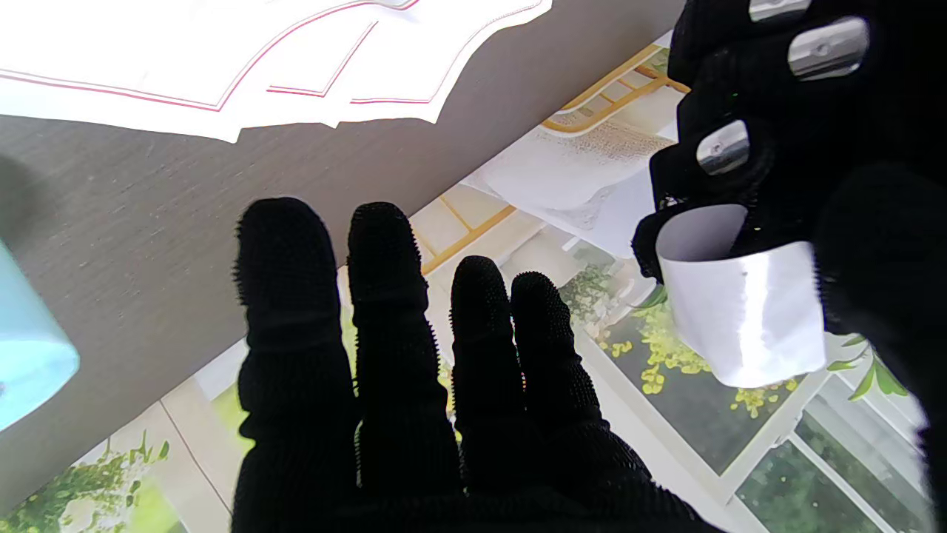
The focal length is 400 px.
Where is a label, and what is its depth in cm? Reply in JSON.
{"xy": [743, 311], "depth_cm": 8.4}
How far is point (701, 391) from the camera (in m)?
0.422
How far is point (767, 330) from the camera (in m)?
0.086
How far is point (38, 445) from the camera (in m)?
0.319
